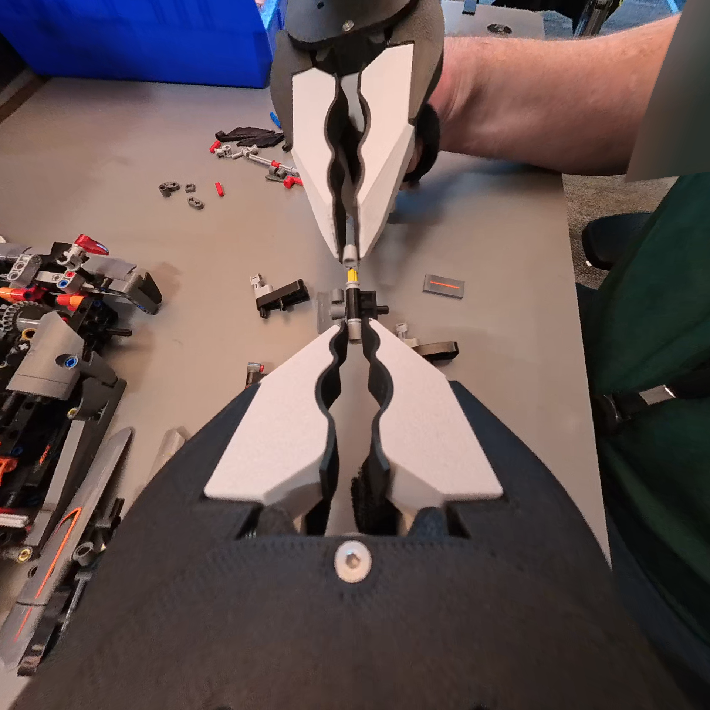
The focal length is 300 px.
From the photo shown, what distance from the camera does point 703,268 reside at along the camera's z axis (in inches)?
6.66

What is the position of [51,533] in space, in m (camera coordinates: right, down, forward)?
(-0.166, 0.097, 0.163)

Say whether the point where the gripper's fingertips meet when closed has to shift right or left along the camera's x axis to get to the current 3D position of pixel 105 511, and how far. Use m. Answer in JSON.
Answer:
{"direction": "left", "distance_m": 0.132}

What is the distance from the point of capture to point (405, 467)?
2.69 inches

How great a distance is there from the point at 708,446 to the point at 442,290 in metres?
0.17

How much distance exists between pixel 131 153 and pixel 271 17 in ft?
0.69

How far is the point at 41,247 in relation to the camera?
0.814 feet

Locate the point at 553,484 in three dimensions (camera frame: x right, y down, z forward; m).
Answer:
(0.043, 0.028, 0.065)

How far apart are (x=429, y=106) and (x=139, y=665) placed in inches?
8.88

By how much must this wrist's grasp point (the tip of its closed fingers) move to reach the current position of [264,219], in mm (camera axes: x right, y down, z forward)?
(-82, -106, 116)

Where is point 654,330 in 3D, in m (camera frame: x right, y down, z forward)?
(0.190, -0.015, 0.189)

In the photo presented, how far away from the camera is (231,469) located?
0.223 feet

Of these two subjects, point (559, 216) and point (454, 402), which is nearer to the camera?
point (454, 402)

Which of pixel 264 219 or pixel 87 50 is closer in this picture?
pixel 264 219

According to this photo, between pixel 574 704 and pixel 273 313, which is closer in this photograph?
pixel 574 704

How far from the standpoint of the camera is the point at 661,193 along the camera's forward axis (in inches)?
54.82

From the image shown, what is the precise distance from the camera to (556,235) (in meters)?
0.27

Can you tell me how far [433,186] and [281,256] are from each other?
16.7 cm

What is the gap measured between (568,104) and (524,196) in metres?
0.07

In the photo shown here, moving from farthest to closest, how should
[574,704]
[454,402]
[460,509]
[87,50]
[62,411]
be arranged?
[87,50], [62,411], [454,402], [460,509], [574,704]

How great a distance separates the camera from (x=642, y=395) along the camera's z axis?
7.24 inches

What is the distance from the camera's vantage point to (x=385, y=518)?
0.572 feet

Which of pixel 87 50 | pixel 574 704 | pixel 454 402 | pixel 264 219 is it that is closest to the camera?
pixel 574 704

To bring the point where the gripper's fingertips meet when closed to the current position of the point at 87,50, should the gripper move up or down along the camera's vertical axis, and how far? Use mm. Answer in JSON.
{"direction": "up", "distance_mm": 314}

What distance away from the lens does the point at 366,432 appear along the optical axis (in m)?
0.20

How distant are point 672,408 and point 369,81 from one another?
0.24m

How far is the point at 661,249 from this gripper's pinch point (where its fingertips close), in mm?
215
